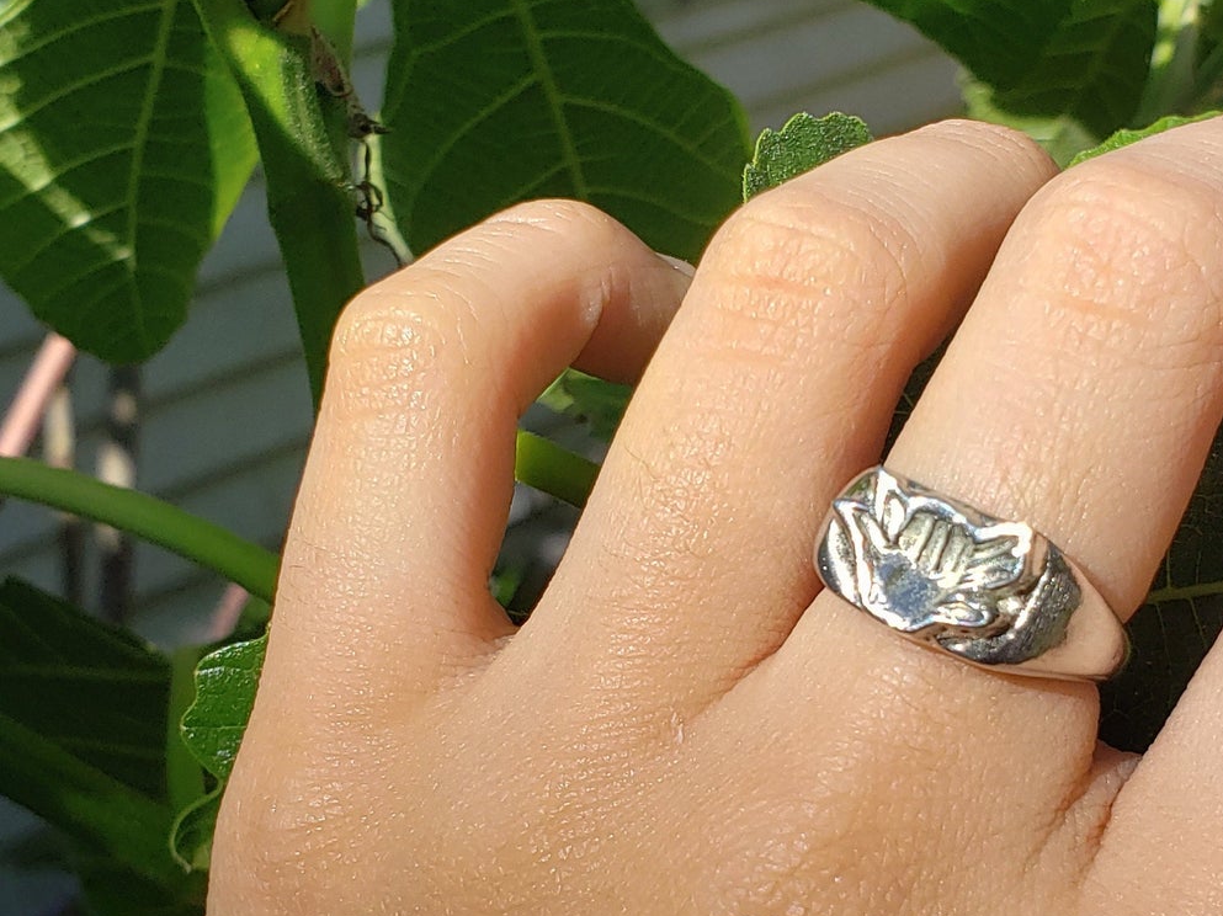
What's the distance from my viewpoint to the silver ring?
approximately 0.162 metres
